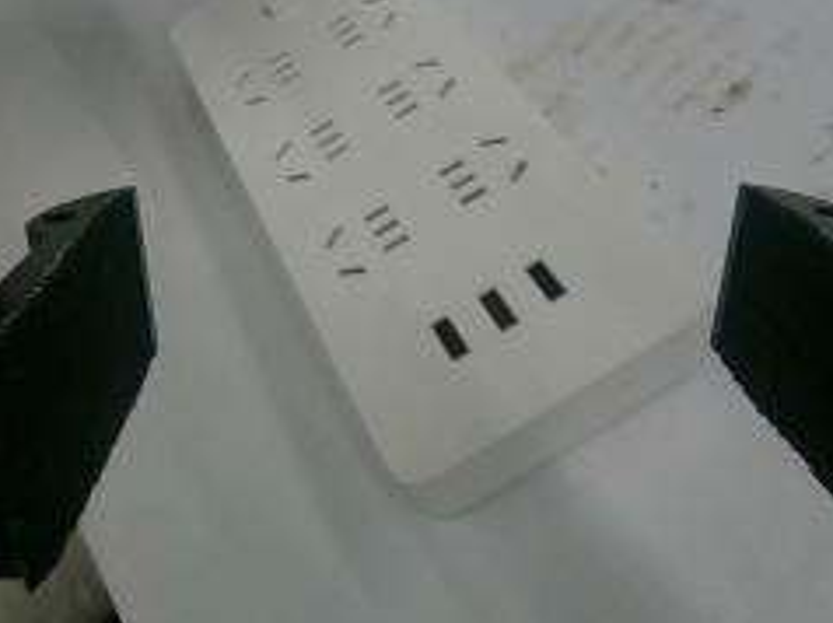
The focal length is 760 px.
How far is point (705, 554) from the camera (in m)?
0.175
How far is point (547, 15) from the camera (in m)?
0.280
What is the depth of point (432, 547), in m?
0.194
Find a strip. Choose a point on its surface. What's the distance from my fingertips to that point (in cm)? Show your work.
Where the fingertips would meet: at (433, 316), depth ≈ 11.2 cm
Strip: at (421, 204), depth ≈ 21.5 cm
Ahead = object depth − fingertip depth = 21.5 − 11.2 = 10.3 cm
Right of the fingertips ≈ 0.5 cm
Down from the fingertips ≈ -2.5 cm
Total distance = √(ahead² + right² + down²) = √(10.3² + 0.5² + (-2.5)²) = 10.6 cm
